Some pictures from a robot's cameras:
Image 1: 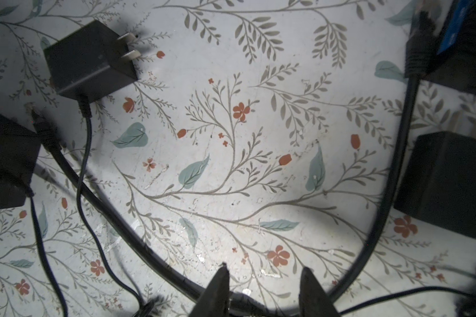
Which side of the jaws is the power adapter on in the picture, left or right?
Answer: Right
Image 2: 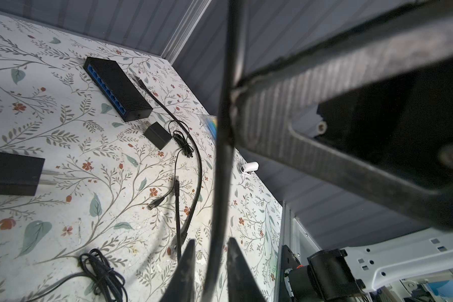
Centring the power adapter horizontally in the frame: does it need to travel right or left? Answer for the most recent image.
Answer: Right
